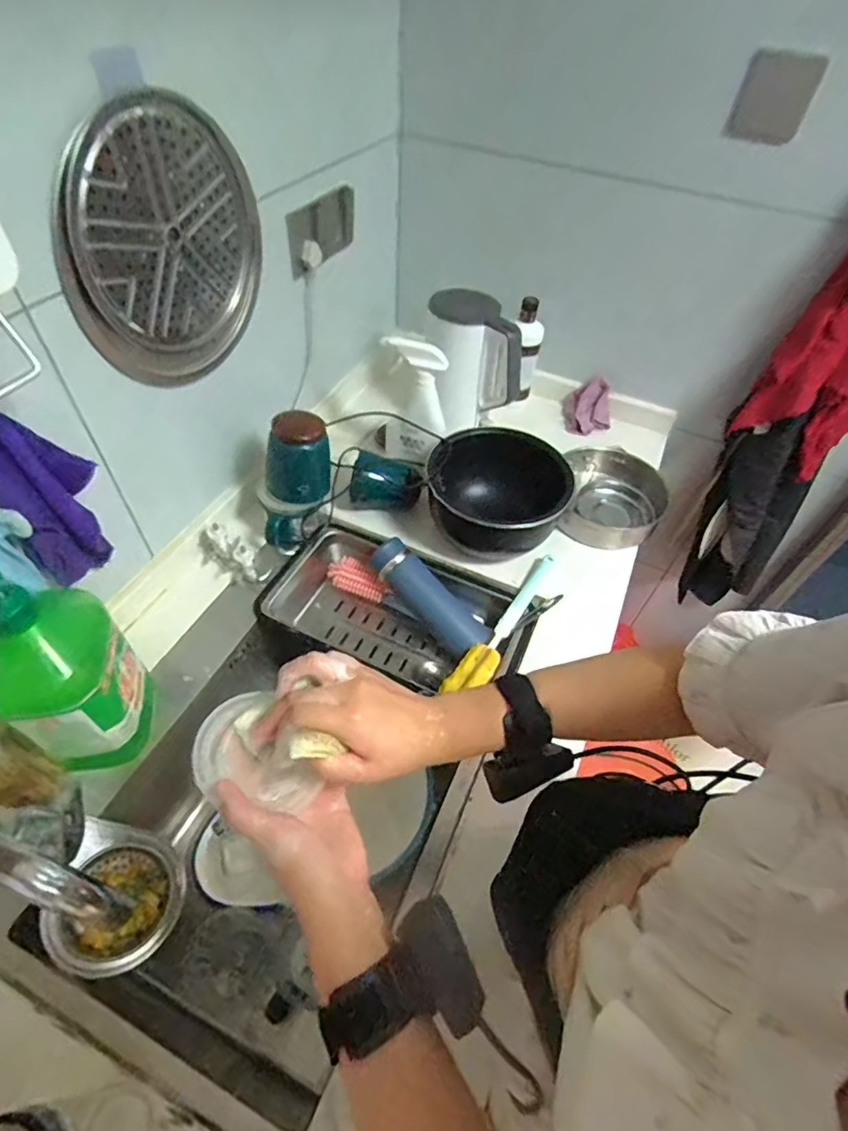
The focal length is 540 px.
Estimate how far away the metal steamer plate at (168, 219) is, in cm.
60.6
